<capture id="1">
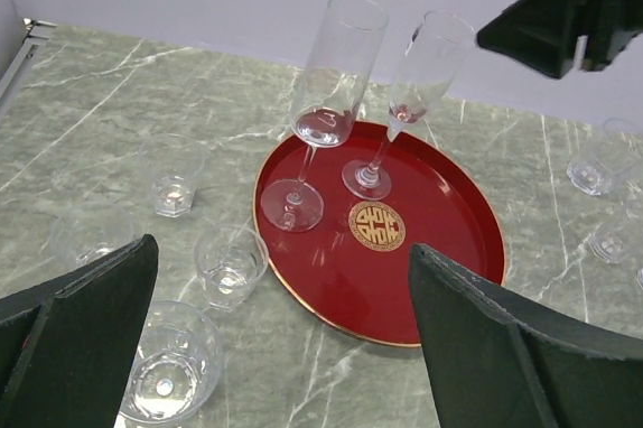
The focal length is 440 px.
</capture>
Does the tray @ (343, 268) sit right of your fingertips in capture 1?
yes
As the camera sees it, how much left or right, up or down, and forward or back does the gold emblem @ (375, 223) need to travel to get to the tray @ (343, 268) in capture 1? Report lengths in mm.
left: 43 millimeters / down: 46 millimeters / back: 47 millimeters
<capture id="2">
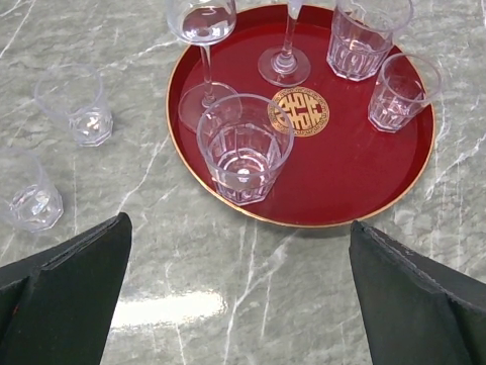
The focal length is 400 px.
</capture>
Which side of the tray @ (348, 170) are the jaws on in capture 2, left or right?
left
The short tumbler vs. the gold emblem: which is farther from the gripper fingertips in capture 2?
the gold emblem
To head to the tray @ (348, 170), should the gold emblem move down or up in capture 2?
down
